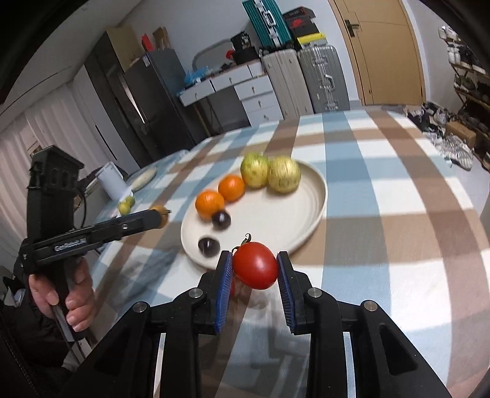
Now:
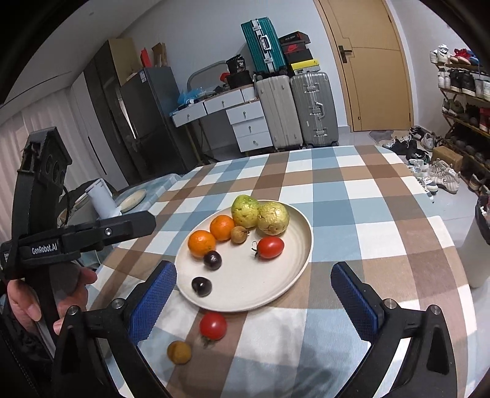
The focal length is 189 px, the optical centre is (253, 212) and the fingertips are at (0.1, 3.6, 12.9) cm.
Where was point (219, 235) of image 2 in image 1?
[228, 195]
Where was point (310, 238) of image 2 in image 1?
[324, 193]
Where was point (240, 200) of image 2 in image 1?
[249, 157]
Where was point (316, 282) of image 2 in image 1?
[332, 237]
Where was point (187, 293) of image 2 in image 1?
[194, 255]
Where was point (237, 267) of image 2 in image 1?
[247, 225]
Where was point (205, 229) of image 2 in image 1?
[213, 188]
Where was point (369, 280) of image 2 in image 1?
[390, 236]
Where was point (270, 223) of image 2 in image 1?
[281, 177]
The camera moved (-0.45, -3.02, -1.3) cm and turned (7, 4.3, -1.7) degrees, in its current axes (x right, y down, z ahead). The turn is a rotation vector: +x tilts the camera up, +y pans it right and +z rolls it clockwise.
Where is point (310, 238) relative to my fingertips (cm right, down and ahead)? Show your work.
Match in image 1: (324, 193)
Lens distortion: too large to triangulate
Depth ≈ 22.9 cm
Right of the camera ≈ 7.1 cm
Down from the camera ≈ 3.4 cm
Offset = (right, down, depth) - fingertips = (7.1, 3.4, 22.9) - (0.1, 3.6, 12.9) = (7.0, -0.2, 10.0) cm
Between the fingers? no
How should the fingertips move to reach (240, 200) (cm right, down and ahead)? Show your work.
Match in image 1: (249, 157)
Lens distortion: too large to triangulate
Depth ≈ 29.8 cm
Right of the camera = (x - centre x) · depth / focal length = (240 - 253) · 29.8 / 189 = -2.0 cm
Down from the camera = (y - centre y) · depth / focal length = (200 - 212) · 29.8 / 189 = -1.9 cm
Offset = (right, down, depth) - fingertips = (-2.0, -1.9, 29.8) - (0.1, 3.6, 12.9) = (-2.1, -5.5, 16.9) cm
Between the fingers? no
